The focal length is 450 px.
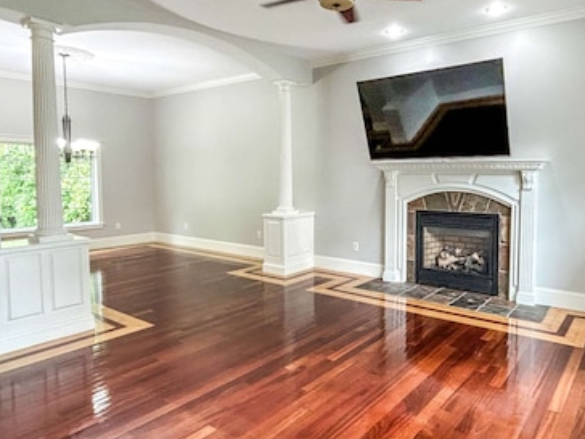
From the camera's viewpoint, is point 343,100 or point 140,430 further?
point 343,100

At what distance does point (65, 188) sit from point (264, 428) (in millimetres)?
6677

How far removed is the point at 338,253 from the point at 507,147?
253 centimetres

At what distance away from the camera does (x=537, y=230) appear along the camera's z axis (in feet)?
13.8

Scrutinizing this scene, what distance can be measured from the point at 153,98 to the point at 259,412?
7.28 metres

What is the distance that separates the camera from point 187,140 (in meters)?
8.08

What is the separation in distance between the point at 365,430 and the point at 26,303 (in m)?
2.77

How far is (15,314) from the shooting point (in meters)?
3.63

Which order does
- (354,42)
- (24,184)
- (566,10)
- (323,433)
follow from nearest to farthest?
(323,433)
(566,10)
(354,42)
(24,184)

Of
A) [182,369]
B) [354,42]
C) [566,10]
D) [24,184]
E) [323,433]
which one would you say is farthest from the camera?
[24,184]

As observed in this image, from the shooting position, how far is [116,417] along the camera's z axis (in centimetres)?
260

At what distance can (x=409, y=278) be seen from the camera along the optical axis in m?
5.19

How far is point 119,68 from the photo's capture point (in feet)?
21.6

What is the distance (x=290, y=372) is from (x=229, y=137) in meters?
5.08

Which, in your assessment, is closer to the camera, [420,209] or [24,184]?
[420,209]

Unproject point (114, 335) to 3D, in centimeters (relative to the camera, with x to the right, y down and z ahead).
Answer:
(-142, 94, 389)

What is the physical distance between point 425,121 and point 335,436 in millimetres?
3480

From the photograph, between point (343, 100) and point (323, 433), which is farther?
point (343, 100)

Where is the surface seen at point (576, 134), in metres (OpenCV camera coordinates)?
(2.65, -0.79, 3.90)

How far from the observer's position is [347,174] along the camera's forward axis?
5.70 m

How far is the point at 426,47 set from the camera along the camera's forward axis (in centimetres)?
481

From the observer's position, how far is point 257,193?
711 centimetres

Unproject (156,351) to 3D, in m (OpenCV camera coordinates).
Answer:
(-0.98, 0.97, 3.51)
